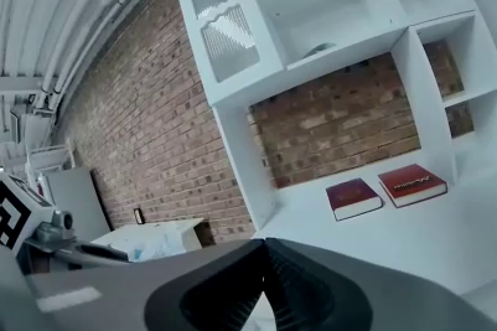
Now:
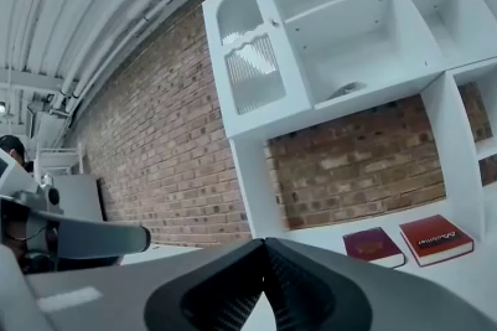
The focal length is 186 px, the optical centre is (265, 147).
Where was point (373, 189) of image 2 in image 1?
[352, 144]
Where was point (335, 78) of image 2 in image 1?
[307, 41]
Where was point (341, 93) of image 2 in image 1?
[311, 53]
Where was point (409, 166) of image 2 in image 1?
[384, 121]
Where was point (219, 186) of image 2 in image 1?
[209, 157]
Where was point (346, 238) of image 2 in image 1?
[328, 190]
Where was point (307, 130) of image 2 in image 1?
[286, 94]
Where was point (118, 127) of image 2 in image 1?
[104, 115]
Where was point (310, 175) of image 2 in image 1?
[292, 136]
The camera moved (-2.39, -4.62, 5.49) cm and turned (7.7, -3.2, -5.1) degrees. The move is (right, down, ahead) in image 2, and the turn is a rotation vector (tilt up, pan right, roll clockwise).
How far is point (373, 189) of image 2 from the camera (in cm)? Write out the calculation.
In image 1: (352, 144)
Lens distortion: too large to triangulate
Estimated depth ≈ 70.7 cm
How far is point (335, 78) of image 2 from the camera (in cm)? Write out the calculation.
In image 1: (307, 41)
Lens distortion: too large to triangulate
Estimated depth ≈ 71.2 cm
